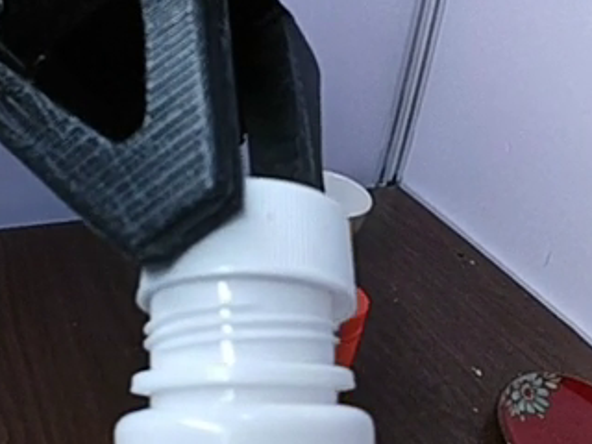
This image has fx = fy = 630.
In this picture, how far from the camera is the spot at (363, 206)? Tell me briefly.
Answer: Roughly 28.3 inches.
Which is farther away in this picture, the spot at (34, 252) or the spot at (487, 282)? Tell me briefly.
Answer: The spot at (487, 282), it's more distant.
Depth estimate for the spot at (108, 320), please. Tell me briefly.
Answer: Approximately 22.1 inches.
